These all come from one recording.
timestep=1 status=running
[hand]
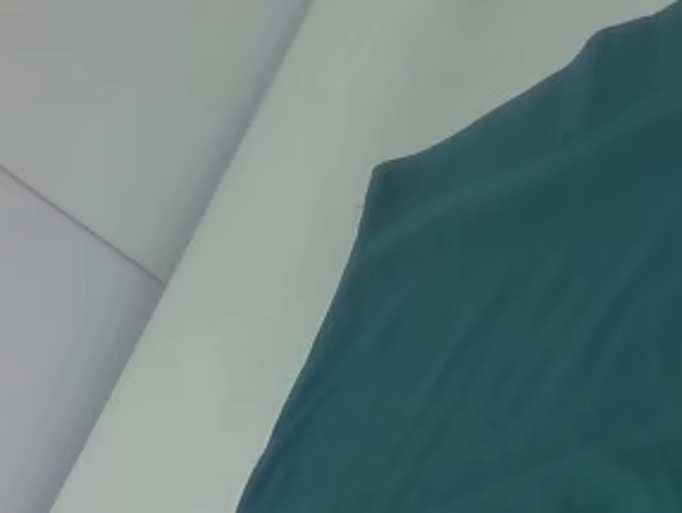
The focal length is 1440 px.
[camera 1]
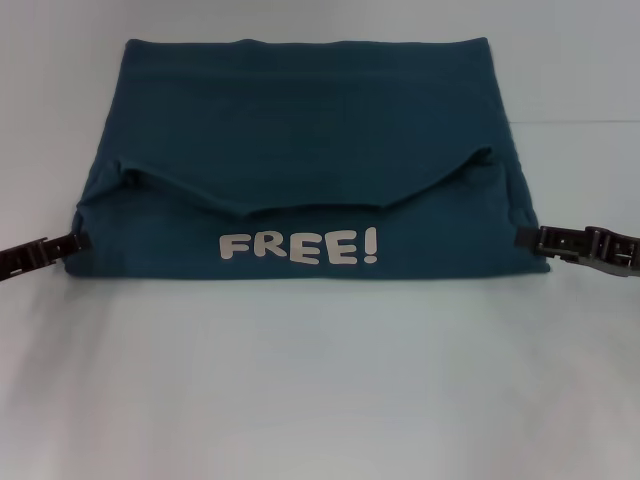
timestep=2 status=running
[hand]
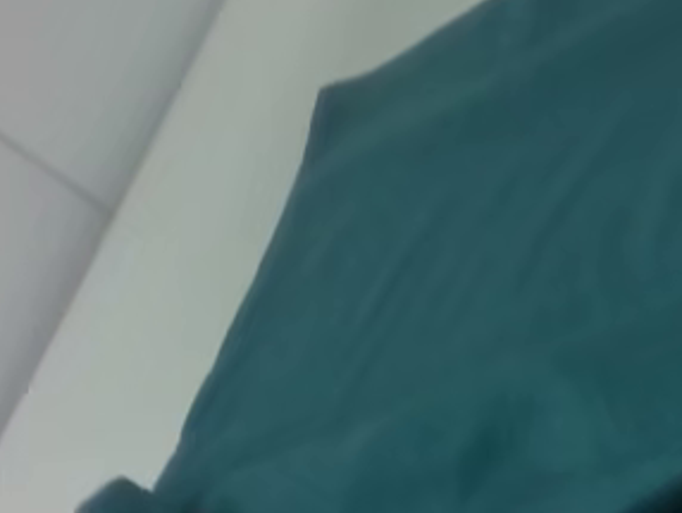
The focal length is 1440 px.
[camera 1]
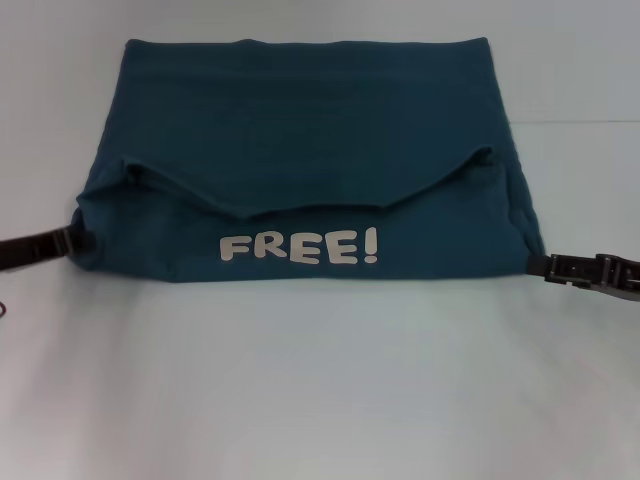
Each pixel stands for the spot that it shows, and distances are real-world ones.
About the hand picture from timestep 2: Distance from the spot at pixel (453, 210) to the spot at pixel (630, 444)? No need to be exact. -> 21 centimeters.
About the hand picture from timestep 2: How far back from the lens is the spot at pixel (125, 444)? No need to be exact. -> 75 centimeters.
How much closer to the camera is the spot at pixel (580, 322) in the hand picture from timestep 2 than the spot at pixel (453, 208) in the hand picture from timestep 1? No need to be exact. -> 24 centimeters.
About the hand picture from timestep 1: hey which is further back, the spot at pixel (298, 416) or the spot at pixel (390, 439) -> The spot at pixel (298, 416).
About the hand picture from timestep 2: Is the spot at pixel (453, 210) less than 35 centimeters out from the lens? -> No.
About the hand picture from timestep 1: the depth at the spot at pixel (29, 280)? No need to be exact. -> 102 centimeters.
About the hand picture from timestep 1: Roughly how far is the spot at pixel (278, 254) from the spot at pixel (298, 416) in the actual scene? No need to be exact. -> 21 centimeters.
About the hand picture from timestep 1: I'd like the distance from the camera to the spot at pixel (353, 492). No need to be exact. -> 60 centimeters.
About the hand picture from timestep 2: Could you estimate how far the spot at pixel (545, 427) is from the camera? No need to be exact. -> 44 centimeters.
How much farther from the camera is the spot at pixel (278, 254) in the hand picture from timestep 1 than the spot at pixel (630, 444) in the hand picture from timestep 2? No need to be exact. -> 49 centimeters.
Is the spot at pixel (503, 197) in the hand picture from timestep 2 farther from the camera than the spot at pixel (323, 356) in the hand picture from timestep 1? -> No.
